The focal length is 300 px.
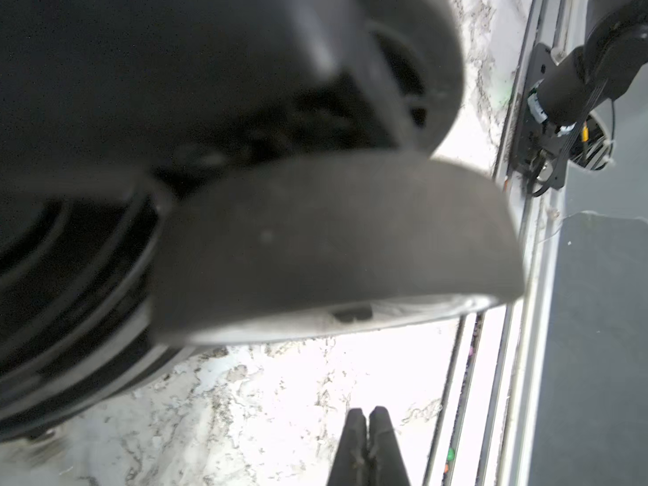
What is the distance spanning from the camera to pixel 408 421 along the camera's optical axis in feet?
0.791

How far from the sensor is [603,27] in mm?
233

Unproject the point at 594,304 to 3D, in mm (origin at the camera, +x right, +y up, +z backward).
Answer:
(308, -66, -301)

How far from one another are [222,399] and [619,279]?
444 millimetres

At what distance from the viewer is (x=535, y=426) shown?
0.841 feet

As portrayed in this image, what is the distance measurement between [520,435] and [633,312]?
21.2 centimetres

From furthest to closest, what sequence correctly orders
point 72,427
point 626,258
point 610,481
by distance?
point 626,258 > point 610,481 > point 72,427

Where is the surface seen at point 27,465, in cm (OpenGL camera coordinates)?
(-17.9, -12.7, -20.1)

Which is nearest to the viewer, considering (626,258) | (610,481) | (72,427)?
(72,427)

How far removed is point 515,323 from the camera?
281 millimetres

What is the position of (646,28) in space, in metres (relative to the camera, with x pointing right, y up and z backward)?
(0.267, 0.167, -0.219)

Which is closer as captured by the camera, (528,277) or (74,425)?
(74,425)

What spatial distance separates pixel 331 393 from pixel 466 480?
0.453 feet

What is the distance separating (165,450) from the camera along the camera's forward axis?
8.35 inches

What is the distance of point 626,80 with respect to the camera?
0.249 m

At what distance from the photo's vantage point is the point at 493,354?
0.270m

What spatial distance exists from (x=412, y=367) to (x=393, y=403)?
3.3 cm

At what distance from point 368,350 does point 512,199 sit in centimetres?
23.8

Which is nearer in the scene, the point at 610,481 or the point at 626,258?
the point at 610,481

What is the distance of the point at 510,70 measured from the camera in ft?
1.253

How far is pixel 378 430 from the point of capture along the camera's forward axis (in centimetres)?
7.7

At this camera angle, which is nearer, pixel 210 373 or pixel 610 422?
pixel 210 373

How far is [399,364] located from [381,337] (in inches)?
1.05
